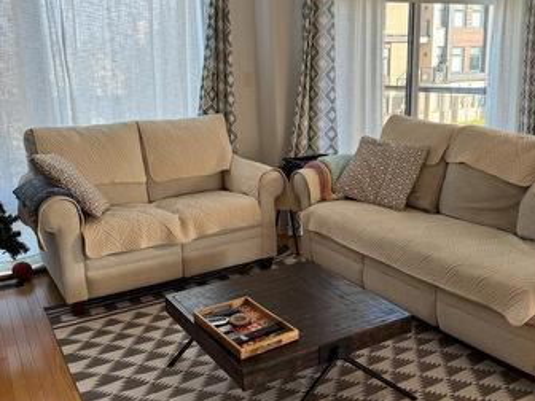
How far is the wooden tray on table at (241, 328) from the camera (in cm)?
210.7
